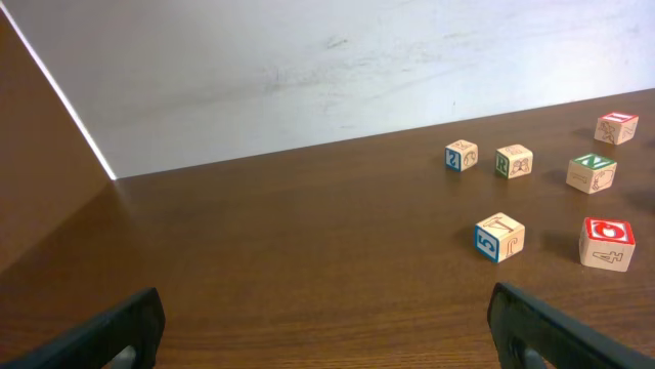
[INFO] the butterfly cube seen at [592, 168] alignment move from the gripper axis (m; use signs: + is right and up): 0.28, -0.07
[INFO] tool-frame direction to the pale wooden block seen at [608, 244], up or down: down
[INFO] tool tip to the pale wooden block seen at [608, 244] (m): 0.28
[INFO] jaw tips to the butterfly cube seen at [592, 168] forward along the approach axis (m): 0.25
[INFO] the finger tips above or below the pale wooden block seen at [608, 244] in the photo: below
